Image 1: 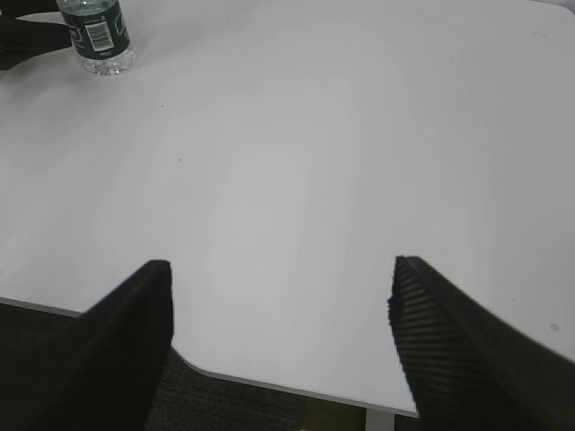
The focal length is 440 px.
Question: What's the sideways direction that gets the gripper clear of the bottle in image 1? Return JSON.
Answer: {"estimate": "right"}

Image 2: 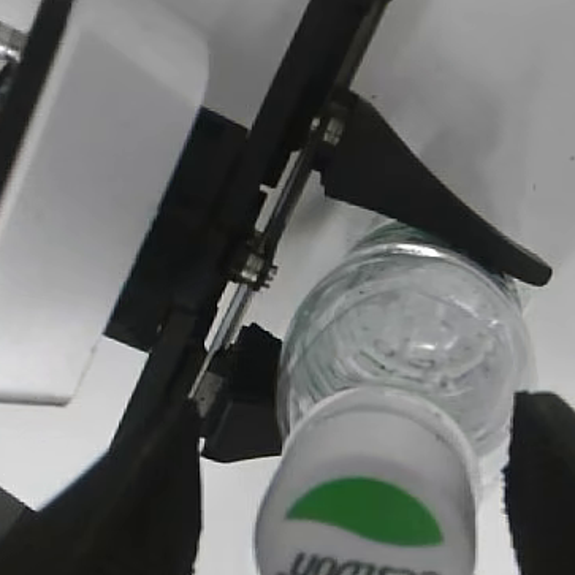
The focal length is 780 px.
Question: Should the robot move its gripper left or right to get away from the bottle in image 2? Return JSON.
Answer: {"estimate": "left"}

